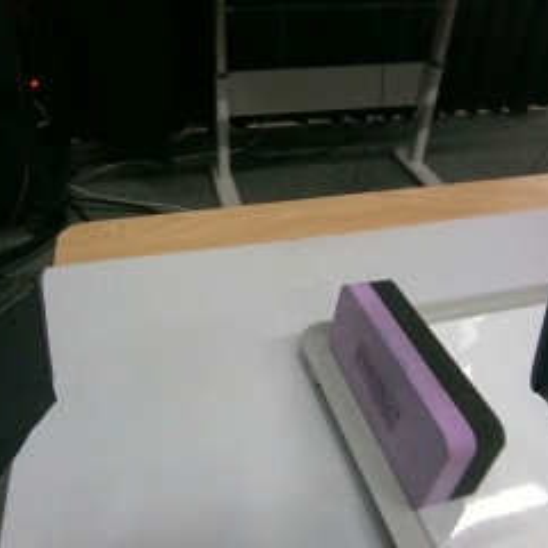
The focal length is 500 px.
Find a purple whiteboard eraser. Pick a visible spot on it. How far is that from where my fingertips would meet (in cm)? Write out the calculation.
Where the fingertips would meet: pixel (289, 302), depth ≈ 11.2 cm
Purple whiteboard eraser: pixel (434, 423), depth ≈ 19.8 cm
Ahead = object depth − fingertip depth = 19.8 − 11.2 = 8.6 cm
Right of the fingertips ≈ 6.7 cm
Down from the fingertips ≈ 5.4 cm
Distance = √(ahead² + right² + down²) = √(8.6² + 6.7² + 5.4²) = 12.2 cm
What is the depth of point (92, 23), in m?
1.56
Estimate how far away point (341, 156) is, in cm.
200.9
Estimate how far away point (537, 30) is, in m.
2.15
